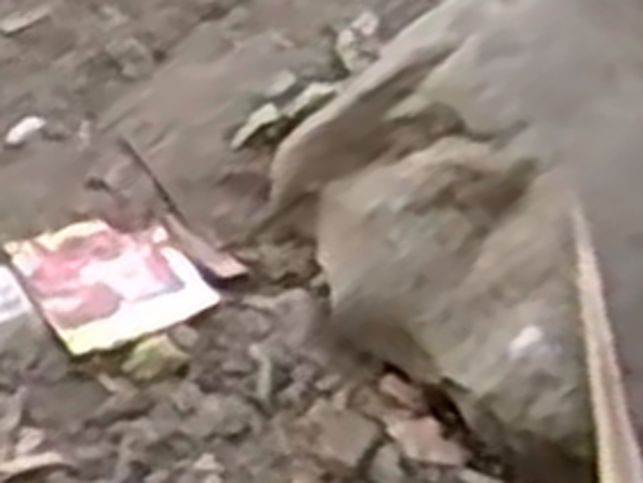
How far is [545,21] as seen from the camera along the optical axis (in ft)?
2.95

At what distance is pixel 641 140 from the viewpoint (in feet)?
2.74

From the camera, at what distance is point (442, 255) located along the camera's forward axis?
34.40 inches

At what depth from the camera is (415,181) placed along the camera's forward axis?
0.89 metres

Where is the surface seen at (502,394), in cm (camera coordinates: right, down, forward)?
(7.9, 6.8, 81.3)

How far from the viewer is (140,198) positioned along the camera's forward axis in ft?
3.37

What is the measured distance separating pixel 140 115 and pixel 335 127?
6.80 inches

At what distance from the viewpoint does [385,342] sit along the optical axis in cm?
89.1

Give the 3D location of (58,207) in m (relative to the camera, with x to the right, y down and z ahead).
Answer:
(-0.151, -0.020, 1.028)

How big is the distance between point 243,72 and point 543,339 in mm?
363

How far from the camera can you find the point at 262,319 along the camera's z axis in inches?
37.46

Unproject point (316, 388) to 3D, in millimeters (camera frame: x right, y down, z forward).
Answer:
(-2, 74, 913)

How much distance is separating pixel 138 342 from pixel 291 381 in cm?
8.4

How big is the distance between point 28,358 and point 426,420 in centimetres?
20.7

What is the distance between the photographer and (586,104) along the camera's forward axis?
854 millimetres

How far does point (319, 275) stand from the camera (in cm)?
94.9

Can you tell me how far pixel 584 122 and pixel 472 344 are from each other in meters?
0.11
